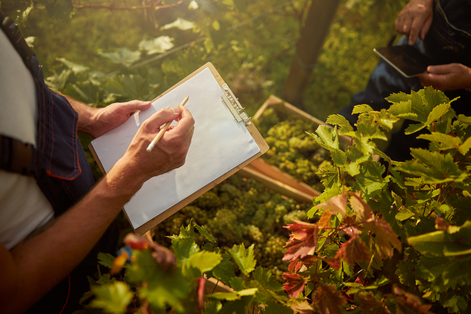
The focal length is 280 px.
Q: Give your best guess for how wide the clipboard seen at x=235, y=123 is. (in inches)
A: 8.9 in
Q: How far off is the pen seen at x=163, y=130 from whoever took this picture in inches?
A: 20.1 in
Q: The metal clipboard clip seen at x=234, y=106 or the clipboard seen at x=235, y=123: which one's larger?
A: The clipboard
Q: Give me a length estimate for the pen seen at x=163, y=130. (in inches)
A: 4.8 in
